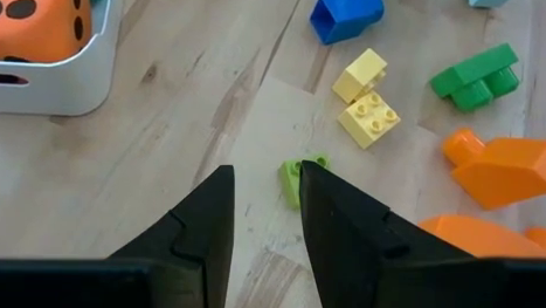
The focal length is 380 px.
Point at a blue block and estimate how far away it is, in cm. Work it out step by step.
Location: (348, 9)
Opposite edges: (311, 23), (383, 3)
Span in the image = √((383 - 311)² + (23 - 3)²) = 75 px
True span ≈ 6.3 cm
Distance from the camera = focal length × true span / span in the image = 380 × 6.3 / 75 = 31.9 cm
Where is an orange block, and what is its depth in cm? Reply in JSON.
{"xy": [512, 169], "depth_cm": 24.7}
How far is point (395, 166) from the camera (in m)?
0.293
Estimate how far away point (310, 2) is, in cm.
35.5
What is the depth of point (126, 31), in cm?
31.9
